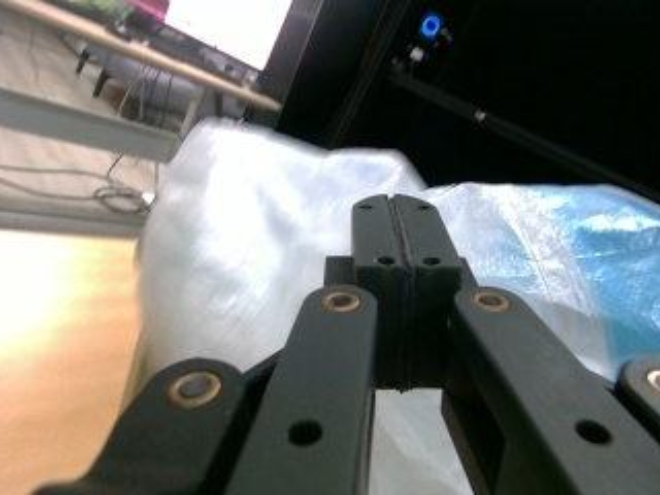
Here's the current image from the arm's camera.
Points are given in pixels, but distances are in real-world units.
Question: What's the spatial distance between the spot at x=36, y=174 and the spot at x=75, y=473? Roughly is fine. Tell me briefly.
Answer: Close to 208 cm.

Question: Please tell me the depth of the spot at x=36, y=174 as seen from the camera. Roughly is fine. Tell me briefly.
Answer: The camera is 201 cm from the spot at x=36, y=174.

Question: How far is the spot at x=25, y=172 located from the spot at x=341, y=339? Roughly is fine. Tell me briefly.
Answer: Looks like 233 cm.

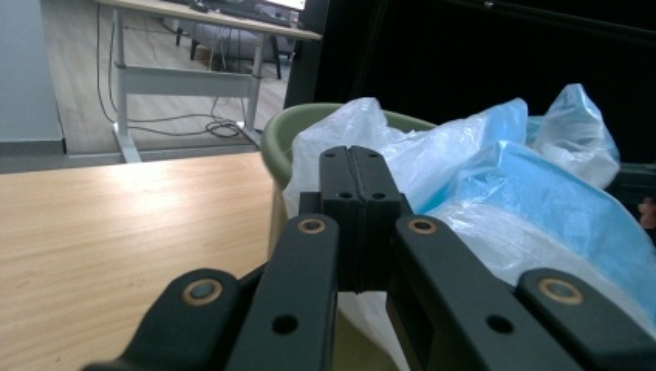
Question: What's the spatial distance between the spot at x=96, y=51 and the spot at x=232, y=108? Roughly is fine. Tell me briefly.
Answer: Close to 150 cm.

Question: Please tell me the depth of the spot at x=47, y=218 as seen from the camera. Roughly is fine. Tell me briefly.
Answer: The camera is 36 cm from the spot at x=47, y=218.

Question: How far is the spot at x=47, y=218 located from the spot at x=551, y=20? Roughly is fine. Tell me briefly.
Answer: Looks like 134 cm.

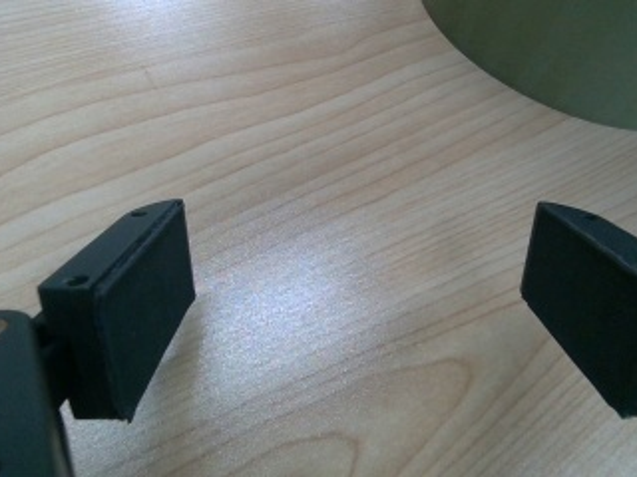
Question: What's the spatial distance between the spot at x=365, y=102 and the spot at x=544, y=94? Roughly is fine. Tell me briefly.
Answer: Close to 7 cm.

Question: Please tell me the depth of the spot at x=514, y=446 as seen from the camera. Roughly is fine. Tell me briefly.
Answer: The camera is 11 cm from the spot at x=514, y=446.

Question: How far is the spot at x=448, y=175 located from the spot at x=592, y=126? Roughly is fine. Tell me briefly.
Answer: Looks like 7 cm.

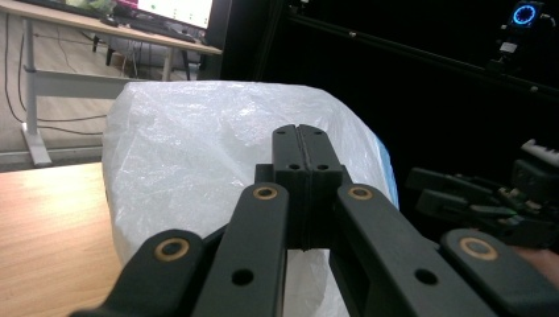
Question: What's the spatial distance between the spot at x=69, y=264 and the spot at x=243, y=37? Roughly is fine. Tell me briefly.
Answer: Close to 156 cm.

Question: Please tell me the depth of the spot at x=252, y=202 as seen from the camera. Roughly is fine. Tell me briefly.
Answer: The camera is 7 cm from the spot at x=252, y=202.

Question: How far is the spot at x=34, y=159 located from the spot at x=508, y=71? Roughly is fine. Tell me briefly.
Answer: Looks like 206 cm.

